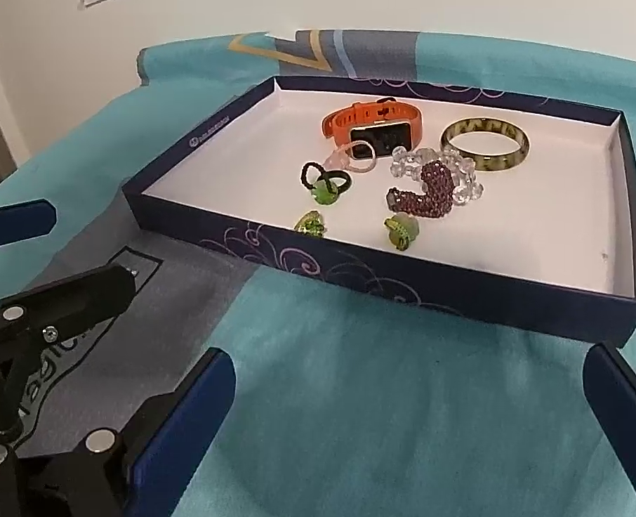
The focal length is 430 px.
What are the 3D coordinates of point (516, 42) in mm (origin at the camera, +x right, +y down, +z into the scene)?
(172, -196, 323)

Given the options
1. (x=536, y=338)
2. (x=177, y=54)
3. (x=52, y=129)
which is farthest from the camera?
(x=52, y=129)

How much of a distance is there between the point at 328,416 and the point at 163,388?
79mm

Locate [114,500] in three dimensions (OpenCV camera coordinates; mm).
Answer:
(-36, 40, 58)

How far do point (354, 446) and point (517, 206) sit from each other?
16.1 cm

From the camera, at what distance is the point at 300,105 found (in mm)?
367

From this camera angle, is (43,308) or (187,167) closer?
(43,308)

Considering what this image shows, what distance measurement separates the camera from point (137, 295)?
23.4cm

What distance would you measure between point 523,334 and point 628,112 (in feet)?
0.883

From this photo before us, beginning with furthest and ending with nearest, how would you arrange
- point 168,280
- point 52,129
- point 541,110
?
1. point 52,129
2. point 541,110
3. point 168,280

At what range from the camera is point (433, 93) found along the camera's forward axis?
0.304 meters

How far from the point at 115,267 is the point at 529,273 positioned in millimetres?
180

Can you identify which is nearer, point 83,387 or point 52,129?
point 83,387

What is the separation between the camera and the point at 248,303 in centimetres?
21.5

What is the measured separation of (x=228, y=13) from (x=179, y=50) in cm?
9.6

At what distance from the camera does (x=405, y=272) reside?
0.583ft

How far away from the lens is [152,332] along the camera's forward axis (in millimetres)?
211

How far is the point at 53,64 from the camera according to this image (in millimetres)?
774

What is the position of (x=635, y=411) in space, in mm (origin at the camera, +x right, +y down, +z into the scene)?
(64, 34, 68)

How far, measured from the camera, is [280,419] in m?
0.165

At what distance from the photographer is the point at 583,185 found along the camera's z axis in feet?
0.750

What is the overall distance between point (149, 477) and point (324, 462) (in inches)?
3.56
